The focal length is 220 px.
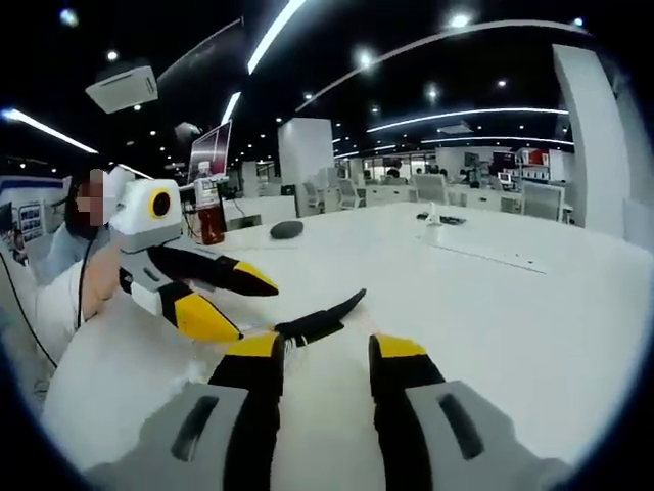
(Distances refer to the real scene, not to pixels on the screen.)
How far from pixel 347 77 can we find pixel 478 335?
3.870m

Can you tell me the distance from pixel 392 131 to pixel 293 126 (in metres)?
2.711

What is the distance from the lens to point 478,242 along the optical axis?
34.0 cm

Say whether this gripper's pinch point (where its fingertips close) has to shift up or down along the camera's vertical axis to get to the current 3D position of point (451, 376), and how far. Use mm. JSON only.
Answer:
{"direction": "down", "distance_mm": 30}

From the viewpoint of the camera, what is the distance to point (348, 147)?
5491mm

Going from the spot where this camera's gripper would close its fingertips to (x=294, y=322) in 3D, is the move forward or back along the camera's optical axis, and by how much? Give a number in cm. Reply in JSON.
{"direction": "forward", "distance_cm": 4.9}

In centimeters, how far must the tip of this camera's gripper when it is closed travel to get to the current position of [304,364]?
4.0

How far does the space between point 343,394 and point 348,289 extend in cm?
13.8

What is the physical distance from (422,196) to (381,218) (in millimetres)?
1912

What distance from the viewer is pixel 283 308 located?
0.210 meters

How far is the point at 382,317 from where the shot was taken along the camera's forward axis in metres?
0.180

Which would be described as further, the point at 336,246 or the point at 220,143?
the point at 220,143

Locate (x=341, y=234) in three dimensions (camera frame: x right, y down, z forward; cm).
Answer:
(3.6, -2.0, 48.7)

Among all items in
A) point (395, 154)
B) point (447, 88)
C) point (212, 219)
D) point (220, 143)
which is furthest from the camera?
point (395, 154)

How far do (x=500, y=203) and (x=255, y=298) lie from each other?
2.254 metres

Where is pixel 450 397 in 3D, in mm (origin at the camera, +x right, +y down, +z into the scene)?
(39, 49, 47)

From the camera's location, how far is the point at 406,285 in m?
0.230

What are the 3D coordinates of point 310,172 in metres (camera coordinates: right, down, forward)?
(-0.342, -1.563, 4.571)

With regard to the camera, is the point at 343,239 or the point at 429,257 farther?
the point at 343,239

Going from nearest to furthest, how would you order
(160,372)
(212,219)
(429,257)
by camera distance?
(160,372), (429,257), (212,219)

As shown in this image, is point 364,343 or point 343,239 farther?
point 343,239

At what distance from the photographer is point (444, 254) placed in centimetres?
30.9

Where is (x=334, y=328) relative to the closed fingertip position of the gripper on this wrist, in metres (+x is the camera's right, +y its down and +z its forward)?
(-0.004, 0.017, 0.044)

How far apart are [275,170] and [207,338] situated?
5.715 meters

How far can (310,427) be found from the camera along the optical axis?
0.084 m

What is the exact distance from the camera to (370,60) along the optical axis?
2.217 meters

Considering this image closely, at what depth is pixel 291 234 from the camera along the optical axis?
0.501 meters
